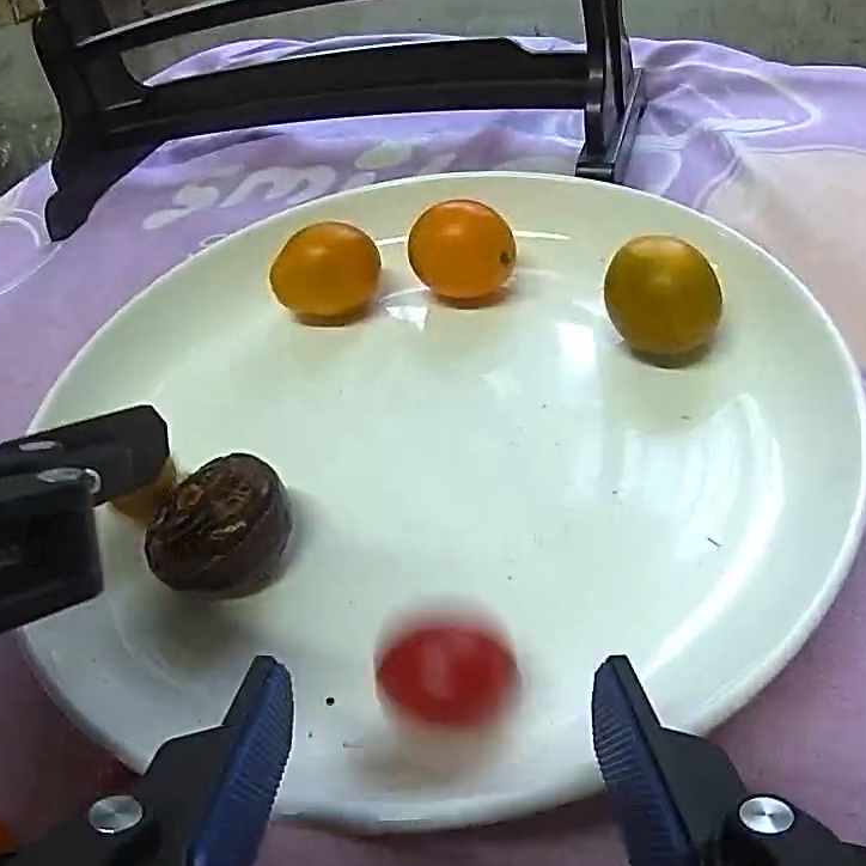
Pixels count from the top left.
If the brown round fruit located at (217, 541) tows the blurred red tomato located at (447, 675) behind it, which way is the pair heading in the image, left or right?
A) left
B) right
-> A)
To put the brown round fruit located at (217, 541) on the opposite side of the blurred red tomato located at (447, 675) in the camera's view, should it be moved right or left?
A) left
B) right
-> B)
